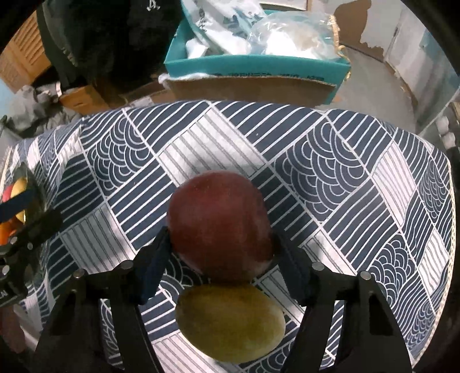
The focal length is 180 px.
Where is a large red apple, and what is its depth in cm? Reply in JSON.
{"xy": [218, 219], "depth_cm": 8.8}
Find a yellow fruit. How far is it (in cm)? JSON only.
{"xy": [233, 324], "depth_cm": 7.3}
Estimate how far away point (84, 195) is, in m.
0.15
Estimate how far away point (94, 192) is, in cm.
15.6
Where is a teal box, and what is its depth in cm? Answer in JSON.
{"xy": [246, 65], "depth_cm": 24.6}
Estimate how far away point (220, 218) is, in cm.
8.8
